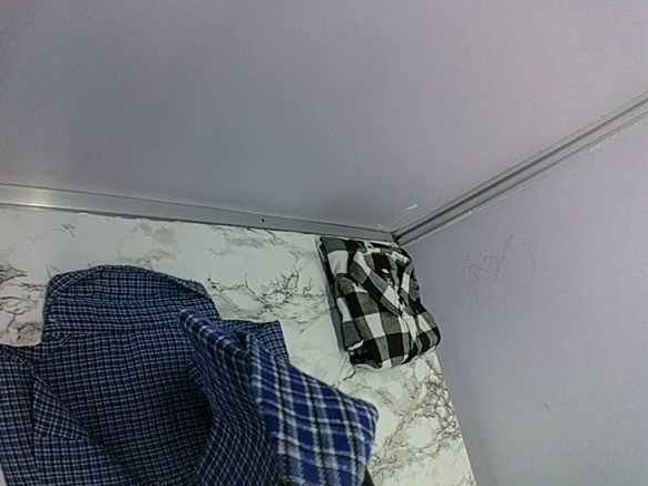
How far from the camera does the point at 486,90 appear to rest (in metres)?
0.394

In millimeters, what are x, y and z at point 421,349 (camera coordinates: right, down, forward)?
(162, 176, 594)

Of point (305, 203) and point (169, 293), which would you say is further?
point (305, 203)

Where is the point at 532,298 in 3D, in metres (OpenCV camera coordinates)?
(0.401, 0.105, 0.641)

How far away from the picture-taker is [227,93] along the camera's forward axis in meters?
0.299

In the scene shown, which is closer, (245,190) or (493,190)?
(245,190)

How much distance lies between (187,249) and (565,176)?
663 millimetres

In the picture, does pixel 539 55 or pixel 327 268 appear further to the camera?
pixel 327 268

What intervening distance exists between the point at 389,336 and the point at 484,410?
0.346 metres

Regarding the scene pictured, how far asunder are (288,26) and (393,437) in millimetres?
546

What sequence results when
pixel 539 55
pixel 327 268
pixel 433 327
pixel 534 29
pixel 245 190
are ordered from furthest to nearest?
1. pixel 433 327
2. pixel 327 268
3. pixel 245 190
4. pixel 539 55
5. pixel 534 29

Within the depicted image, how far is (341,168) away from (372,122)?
0.099m

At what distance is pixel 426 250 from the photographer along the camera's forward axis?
2.635 ft

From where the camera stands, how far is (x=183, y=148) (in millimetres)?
353

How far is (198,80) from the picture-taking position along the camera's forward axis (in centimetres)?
27.5

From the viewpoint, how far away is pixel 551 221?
2.057 ft

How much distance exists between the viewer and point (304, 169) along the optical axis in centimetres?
46.8

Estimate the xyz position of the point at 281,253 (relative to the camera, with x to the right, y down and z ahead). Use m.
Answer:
(-0.060, 0.015, 0.522)

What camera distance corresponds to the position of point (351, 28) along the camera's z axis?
266mm

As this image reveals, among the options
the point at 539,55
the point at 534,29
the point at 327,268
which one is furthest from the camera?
the point at 327,268

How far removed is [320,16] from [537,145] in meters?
0.520

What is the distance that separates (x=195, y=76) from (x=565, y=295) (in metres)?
0.685

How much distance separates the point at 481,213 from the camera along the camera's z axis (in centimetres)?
72.5
